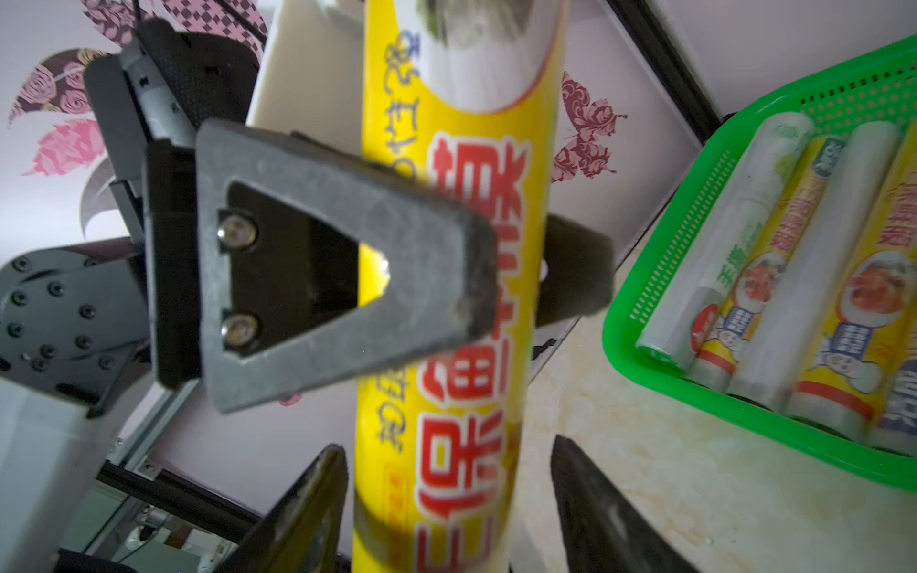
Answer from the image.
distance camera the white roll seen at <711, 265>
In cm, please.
32.1 centimetres
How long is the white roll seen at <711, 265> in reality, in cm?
30.3 centimetres
